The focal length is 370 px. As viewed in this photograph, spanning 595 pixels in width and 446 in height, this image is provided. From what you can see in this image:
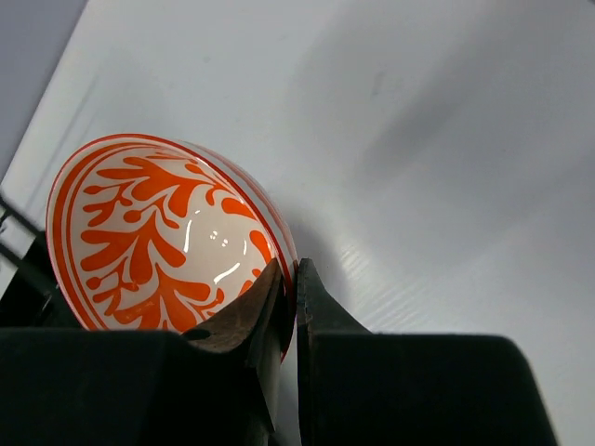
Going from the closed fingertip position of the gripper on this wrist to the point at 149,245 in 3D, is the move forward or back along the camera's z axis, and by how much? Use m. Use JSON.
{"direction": "forward", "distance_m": 0.034}

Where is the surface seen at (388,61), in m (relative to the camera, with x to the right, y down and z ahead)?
(0.065, -0.124, 0.283)

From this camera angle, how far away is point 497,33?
249 mm

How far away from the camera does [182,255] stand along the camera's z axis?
7.39 inches

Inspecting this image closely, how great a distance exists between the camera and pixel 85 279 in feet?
0.55

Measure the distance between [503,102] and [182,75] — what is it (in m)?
0.30

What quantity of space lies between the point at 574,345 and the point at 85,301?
291 millimetres

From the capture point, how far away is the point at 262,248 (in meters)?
0.17

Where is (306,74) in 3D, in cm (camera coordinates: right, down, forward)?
(0.1, -12.6, 31.4)

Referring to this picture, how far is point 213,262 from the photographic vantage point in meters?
0.19

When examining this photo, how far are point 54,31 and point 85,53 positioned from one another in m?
0.05

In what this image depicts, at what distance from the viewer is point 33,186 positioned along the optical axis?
0.51 meters

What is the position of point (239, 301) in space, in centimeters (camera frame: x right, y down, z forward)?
(-1.7, 2.1, 9.6)

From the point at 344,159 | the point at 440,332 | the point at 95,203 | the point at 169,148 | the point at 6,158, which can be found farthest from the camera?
the point at 6,158

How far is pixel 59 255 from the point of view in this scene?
16.0 centimetres

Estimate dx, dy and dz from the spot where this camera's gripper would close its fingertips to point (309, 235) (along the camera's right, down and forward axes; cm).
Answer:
(0.9, -0.5, 17.2)

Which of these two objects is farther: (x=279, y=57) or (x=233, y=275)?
(x=279, y=57)

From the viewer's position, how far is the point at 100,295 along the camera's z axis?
17.0 centimetres

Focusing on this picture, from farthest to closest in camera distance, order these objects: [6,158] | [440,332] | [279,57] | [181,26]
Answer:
1. [6,158]
2. [181,26]
3. [279,57]
4. [440,332]

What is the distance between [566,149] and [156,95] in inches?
14.86

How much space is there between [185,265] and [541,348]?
240 mm

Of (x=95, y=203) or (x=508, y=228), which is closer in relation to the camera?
(x=95, y=203)

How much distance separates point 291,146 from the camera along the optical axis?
32.4 centimetres

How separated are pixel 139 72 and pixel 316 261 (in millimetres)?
291

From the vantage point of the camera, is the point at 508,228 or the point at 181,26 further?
the point at 181,26

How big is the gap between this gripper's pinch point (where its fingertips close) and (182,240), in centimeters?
6.8

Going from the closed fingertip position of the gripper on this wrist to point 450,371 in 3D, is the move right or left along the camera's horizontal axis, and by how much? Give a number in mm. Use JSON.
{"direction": "right", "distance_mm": 18}
